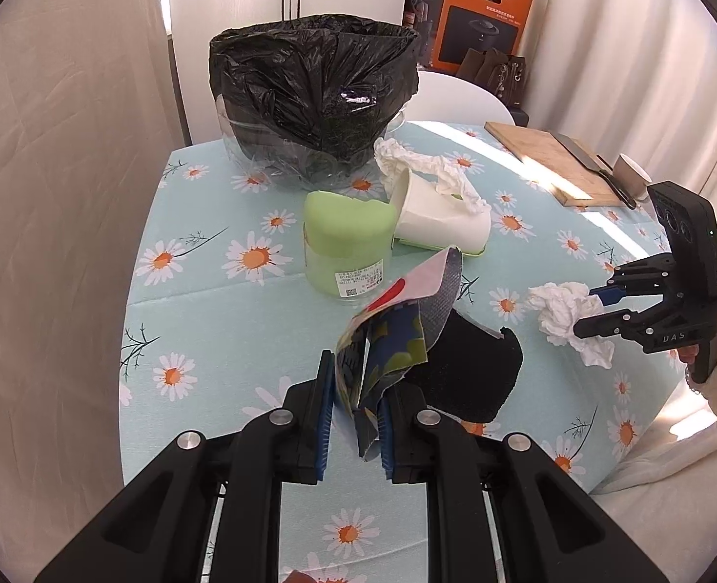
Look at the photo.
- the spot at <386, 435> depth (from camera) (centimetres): 7.7
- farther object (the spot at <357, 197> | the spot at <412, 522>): spot at <357, 197>
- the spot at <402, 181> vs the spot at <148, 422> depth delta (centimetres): 8.9
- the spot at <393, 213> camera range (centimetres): 20.2
